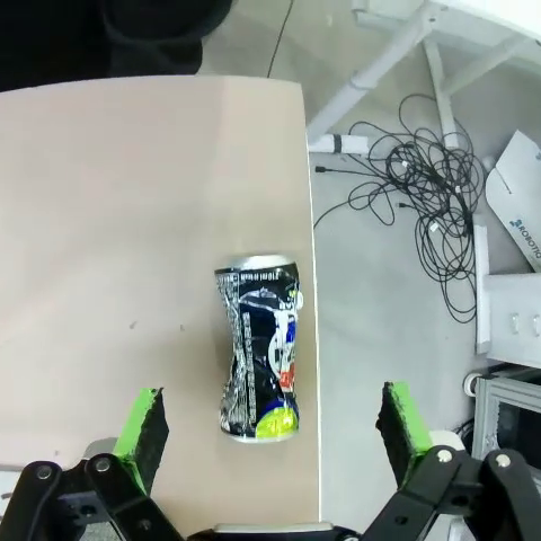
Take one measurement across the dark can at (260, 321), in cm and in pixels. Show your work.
True size: about 11.1 cm
Edges: (258, 255), (264, 442)
Apparent size = sqrt((264 - 258)^2 + (442 - 255)^2) = 187 px
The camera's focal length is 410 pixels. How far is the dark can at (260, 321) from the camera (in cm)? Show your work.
Distance = focal length * true size / apparent size = 410 * 11.1 / 187 = 24.3 cm
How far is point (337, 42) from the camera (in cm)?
125.8
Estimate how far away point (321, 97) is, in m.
1.238
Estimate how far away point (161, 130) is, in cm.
27.1
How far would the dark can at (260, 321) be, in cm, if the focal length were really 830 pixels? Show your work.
Distance = focal length * true size / apparent size = 830 * 11.1 / 187 = 49.3 cm
